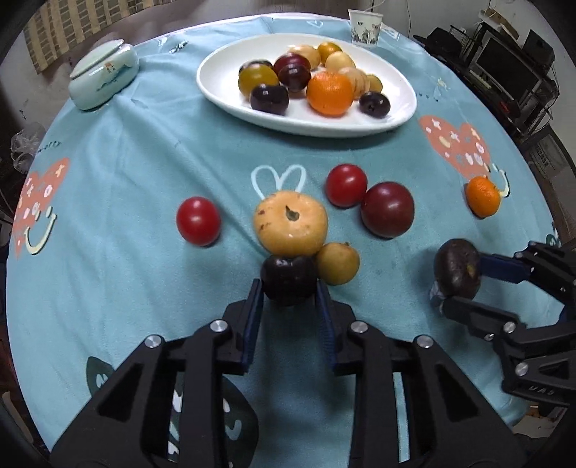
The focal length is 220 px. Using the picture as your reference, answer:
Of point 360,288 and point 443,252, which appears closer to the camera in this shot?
point 443,252

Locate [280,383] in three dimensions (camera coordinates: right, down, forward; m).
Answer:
(-0.004, 0.094, 0.110)

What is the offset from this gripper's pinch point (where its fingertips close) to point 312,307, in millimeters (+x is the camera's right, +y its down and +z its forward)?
(16, 15, 1)

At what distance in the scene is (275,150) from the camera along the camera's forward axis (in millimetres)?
178

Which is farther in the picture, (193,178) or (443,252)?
(193,178)

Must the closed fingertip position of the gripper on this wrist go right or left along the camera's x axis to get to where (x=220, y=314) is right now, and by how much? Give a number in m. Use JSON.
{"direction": "left", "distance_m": 0.042}

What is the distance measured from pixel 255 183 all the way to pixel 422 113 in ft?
0.81

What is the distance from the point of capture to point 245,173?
0.17 metres

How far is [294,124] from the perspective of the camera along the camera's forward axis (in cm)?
15.0

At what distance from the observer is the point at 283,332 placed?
0.410 ft

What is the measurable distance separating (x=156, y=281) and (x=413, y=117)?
315 millimetres

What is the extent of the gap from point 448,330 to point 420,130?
0.711 feet

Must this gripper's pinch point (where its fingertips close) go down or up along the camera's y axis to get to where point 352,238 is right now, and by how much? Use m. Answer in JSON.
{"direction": "up", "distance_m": 0.027}

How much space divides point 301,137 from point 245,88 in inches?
2.91

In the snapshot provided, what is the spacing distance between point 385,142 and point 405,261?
120mm

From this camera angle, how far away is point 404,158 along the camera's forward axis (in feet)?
0.62

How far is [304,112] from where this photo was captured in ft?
0.64

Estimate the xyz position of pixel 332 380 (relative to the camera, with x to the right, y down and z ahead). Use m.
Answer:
(0.028, 0.095, 0.112)

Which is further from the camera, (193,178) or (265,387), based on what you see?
(193,178)

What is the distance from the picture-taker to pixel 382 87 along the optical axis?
21.2cm

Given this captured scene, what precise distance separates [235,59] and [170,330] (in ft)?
1.01

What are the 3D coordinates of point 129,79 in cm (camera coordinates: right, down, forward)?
(-25.5, -23.9, 22.5)

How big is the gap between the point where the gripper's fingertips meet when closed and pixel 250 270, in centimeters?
2.7

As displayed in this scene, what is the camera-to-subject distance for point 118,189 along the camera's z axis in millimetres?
155

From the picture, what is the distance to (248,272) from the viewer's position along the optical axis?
13.9 cm
